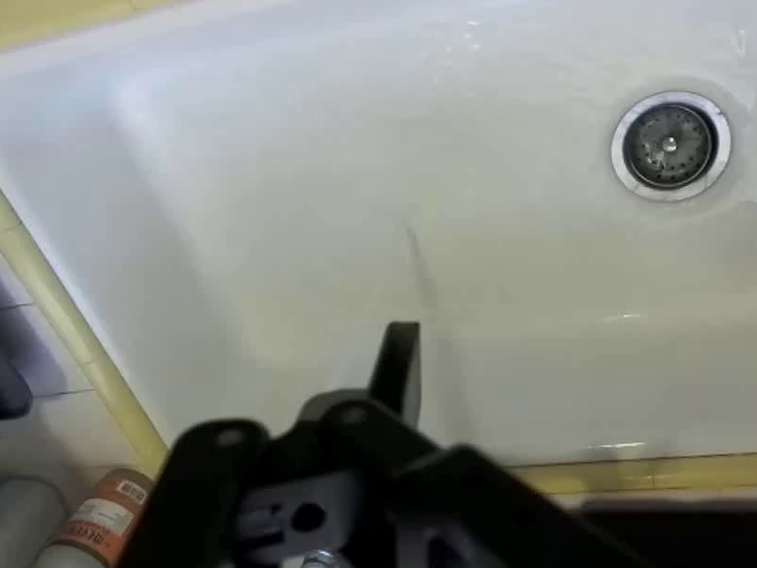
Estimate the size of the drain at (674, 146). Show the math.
Physical size ≈ 10.8 cm
Opposite edges: (611, 146), (729, 146)
Size in the image = 729 - 611 = 118 px
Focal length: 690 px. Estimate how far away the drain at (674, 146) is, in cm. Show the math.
Distance = focal length * physical size / size in the image = 690 * 10.8 / 118 = 63.2 cm
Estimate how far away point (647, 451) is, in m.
0.661
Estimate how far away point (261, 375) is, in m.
0.866
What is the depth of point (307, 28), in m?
0.640
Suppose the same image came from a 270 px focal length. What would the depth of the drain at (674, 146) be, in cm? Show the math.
Distance = focal length * physical size / size in the image = 270 * 10.8 / 118 = 24.7 cm
